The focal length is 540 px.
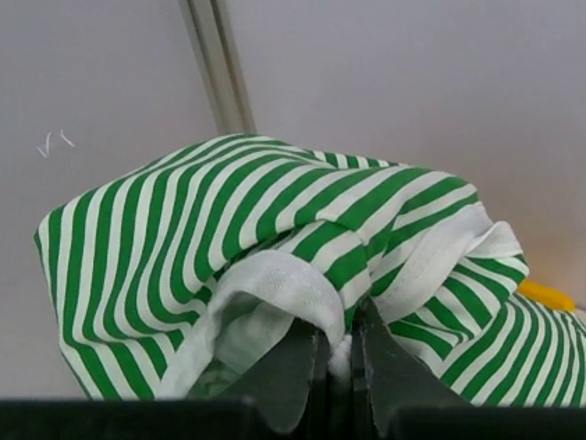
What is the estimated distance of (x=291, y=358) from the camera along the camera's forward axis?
0.310 ft

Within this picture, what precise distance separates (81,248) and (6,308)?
32.8 centimetres

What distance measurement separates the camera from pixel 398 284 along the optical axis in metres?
0.140

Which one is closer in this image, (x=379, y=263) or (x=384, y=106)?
(x=379, y=263)

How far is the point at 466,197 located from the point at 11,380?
44.6 cm

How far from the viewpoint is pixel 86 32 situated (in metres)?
0.421

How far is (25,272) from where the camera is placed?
17.53 inches

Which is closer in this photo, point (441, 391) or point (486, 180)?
point (441, 391)

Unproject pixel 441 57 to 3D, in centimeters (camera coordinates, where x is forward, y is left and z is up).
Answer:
(43.5, -12.2, 13.2)

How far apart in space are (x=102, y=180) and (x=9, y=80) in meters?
0.123

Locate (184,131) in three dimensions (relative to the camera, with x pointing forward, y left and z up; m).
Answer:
(0.560, 0.107, 0.088)

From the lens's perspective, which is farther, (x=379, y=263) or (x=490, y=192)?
(x=490, y=192)

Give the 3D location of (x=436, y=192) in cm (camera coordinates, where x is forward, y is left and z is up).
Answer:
(14.9, -4.0, 0.8)

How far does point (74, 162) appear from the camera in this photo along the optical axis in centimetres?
45.2

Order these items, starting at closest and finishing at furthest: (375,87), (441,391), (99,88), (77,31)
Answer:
(441,391) → (77,31) → (99,88) → (375,87)

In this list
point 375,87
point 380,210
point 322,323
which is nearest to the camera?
point 322,323

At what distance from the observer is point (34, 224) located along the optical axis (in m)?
0.438

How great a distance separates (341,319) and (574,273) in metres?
0.518

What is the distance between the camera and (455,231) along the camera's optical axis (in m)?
0.147

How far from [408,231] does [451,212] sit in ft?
0.051

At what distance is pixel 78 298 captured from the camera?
161mm

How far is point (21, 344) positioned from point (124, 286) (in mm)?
367

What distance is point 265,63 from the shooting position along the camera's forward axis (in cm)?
54.9
